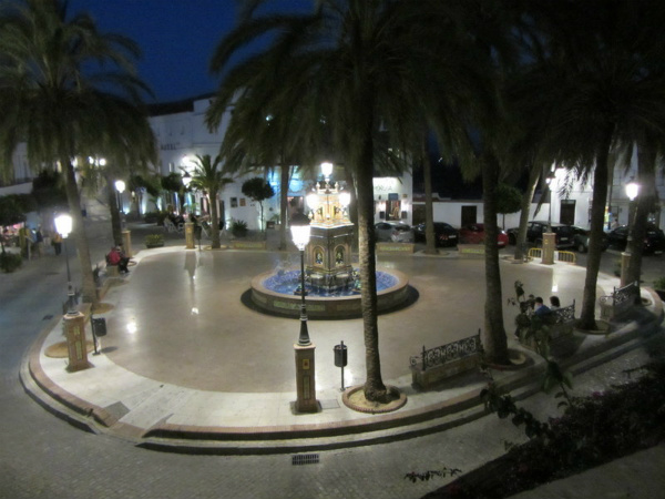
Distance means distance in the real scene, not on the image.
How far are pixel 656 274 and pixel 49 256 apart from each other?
86.3ft

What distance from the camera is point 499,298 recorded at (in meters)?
10.8

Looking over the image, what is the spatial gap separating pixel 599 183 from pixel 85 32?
1281cm

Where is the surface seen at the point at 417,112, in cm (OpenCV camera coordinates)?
(142, -230, 897)

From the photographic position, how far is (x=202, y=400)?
9758mm

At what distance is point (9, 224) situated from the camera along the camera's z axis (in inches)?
971

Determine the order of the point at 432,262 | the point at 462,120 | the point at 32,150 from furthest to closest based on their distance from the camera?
the point at 432,262 > the point at 32,150 > the point at 462,120

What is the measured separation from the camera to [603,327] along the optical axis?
42.6ft

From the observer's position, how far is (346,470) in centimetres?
774

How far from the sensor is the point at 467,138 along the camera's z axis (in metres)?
9.54

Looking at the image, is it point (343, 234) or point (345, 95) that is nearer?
point (345, 95)

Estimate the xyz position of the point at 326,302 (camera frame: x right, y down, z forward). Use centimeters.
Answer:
(-17, 144, 1466)

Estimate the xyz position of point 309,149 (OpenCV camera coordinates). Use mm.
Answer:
(-474, -2094, 11148)

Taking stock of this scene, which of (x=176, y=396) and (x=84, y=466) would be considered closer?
(x=84, y=466)

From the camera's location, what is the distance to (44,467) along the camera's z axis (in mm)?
7871

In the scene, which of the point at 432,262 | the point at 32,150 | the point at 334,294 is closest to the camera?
the point at 32,150

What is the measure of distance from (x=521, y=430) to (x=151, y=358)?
7823 millimetres

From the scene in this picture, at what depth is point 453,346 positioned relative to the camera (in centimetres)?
1052

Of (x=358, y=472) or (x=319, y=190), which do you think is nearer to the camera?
(x=358, y=472)

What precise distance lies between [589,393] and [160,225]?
34.8m

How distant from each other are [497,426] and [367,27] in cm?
677

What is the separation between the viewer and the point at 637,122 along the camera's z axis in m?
11.1

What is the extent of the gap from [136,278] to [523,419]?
1749 cm
